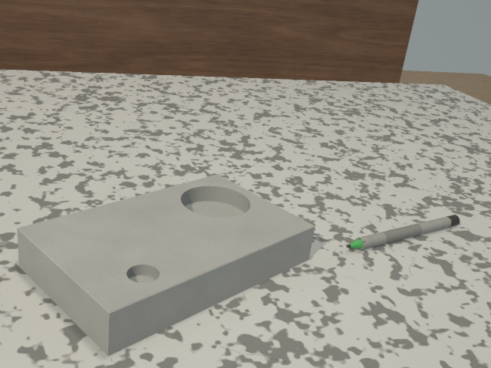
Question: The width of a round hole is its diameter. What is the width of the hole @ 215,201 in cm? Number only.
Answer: 4.0

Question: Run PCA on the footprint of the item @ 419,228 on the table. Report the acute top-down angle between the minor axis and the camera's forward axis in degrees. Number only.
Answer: 32

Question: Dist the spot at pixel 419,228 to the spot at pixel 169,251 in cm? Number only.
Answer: 17.1

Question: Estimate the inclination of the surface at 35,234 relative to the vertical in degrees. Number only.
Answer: 90

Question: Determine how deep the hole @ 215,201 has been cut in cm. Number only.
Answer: 1.0

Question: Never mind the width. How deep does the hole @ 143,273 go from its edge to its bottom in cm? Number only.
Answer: 0.6

